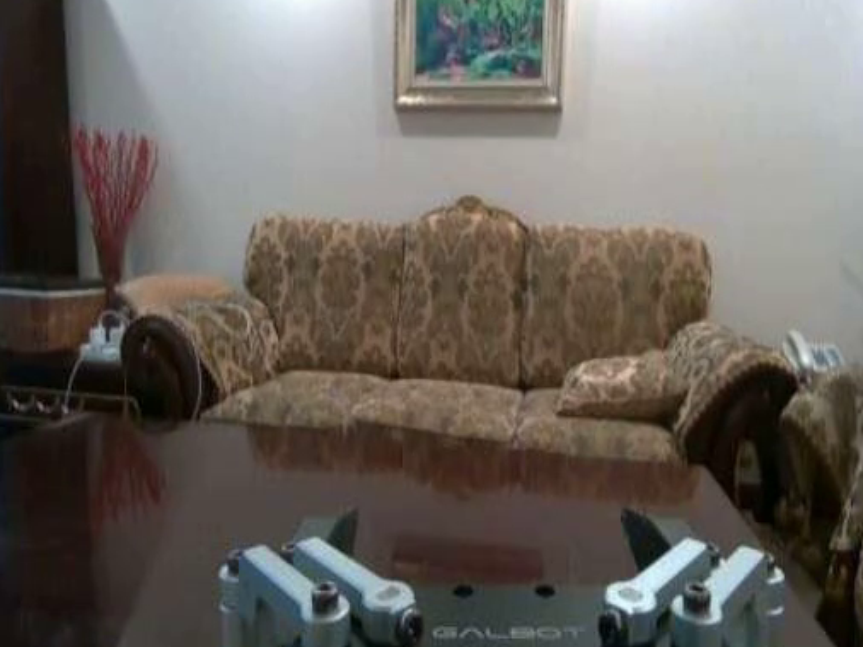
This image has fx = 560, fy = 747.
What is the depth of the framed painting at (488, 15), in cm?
256.9
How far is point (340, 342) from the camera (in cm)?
240.9
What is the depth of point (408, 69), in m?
2.610
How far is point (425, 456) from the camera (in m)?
1.336
